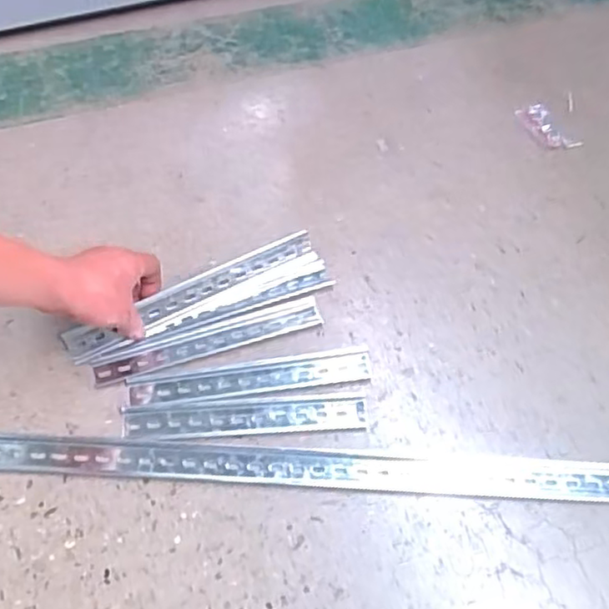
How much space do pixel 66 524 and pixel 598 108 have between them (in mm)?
824

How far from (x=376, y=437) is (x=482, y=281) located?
225 mm

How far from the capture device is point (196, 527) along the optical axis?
562 millimetres

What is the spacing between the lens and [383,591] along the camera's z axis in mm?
543

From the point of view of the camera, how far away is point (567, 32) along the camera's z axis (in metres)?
0.957

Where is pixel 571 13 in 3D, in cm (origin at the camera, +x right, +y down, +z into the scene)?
(41.2, -44.8, 98.6)

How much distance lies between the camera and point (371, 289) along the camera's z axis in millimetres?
704

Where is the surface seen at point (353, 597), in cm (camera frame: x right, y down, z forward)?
(4.1, 24.7, 53.8)

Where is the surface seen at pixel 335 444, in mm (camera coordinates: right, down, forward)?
(30, 133, 607)

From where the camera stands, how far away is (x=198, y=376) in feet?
2.081

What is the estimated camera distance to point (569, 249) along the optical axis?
740 millimetres

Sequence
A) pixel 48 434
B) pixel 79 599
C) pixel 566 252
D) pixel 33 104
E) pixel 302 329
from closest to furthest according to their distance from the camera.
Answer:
pixel 79 599 < pixel 48 434 < pixel 302 329 < pixel 566 252 < pixel 33 104

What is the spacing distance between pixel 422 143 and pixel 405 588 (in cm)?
52.4

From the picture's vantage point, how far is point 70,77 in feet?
2.828

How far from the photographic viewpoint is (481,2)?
999 millimetres

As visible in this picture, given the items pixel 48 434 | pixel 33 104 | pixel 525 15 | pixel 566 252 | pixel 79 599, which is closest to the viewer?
pixel 79 599

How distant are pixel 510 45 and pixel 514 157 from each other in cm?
23.3

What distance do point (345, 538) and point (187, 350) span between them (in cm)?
24.0

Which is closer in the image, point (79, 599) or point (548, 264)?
point (79, 599)

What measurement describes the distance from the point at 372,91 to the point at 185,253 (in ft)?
1.179

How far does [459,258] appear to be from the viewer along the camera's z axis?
0.728m

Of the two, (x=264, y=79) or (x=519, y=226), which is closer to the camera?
(x=519, y=226)
